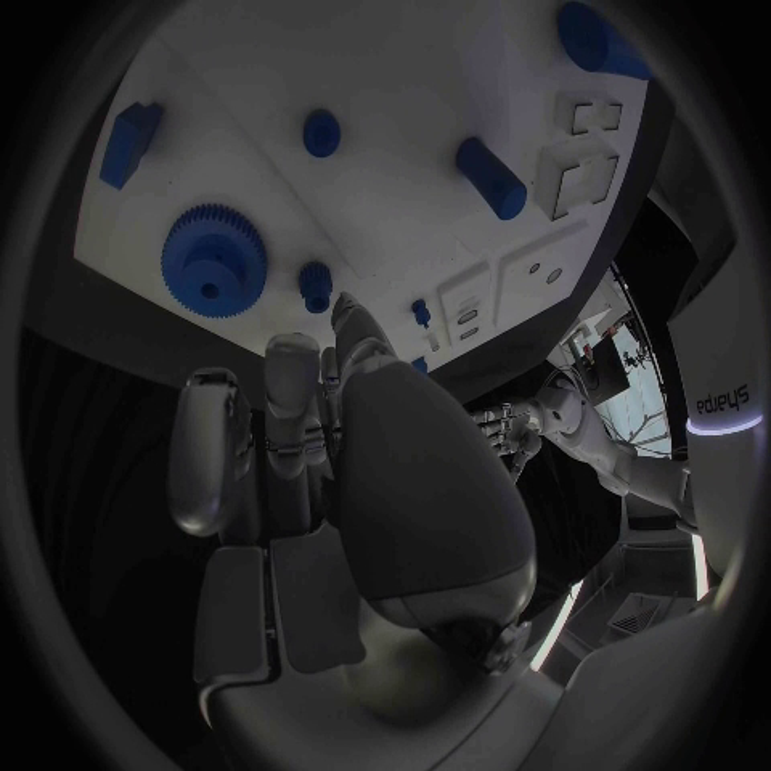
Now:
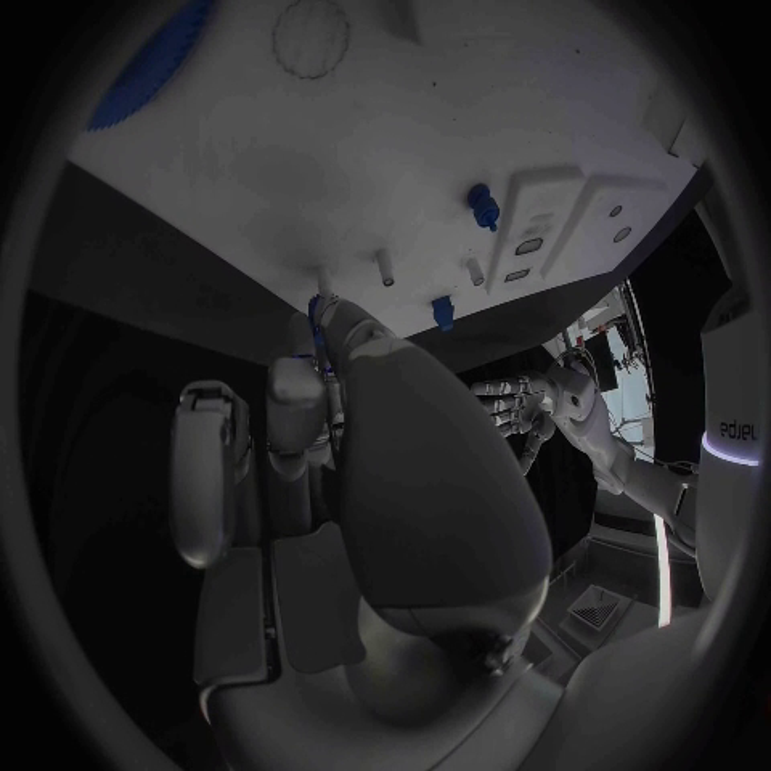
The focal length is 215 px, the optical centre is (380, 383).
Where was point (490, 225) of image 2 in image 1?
[424, 323]
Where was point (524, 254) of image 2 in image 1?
[466, 322]
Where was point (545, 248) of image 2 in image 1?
[483, 312]
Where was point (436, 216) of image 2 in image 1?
[395, 322]
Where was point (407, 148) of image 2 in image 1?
[368, 301]
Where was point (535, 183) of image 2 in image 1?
[452, 287]
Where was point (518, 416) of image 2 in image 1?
[506, 438]
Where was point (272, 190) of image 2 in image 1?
[303, 332]
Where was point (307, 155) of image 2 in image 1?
[319, 316]
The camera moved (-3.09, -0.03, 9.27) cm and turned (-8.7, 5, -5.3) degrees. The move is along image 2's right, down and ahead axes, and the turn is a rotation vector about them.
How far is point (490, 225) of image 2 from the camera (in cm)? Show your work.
In image 1: (424, 323)
Lens distortion: too large to triangulate
Estimated depth ≈ 9.8 cm
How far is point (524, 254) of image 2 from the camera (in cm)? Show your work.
In image 1: (466, 322)
Lens distortion: too large to triangulate
Estimated depth ≈ 14.1 cm
